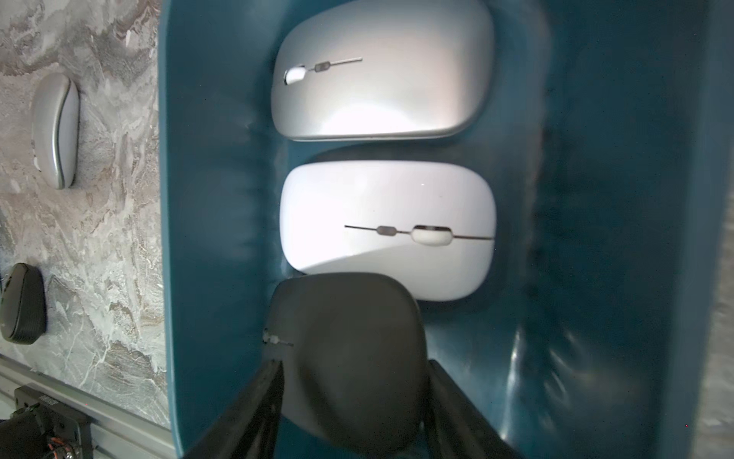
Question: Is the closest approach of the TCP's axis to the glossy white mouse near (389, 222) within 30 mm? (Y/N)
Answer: N

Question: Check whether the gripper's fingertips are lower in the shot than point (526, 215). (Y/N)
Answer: Y

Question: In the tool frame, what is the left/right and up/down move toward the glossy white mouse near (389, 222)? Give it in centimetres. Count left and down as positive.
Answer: -1.5, -4.0

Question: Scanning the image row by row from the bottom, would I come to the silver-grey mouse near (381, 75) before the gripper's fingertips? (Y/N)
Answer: N

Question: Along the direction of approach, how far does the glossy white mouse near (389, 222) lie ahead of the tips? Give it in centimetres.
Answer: 3.7

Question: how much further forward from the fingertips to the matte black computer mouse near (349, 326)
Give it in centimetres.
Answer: 0.6

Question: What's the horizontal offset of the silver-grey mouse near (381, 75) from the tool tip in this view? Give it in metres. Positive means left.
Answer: -0.011

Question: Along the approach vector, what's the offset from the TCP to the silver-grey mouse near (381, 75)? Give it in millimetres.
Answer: 62

